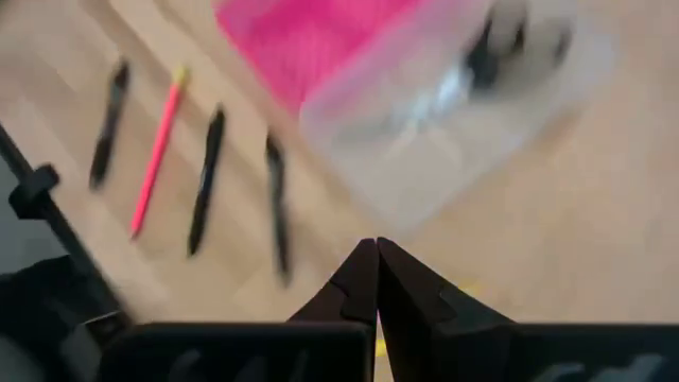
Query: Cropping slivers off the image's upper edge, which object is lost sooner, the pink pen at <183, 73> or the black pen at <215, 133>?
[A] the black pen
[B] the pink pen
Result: [B]
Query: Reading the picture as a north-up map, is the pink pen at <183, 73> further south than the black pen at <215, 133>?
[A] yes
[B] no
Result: [B]
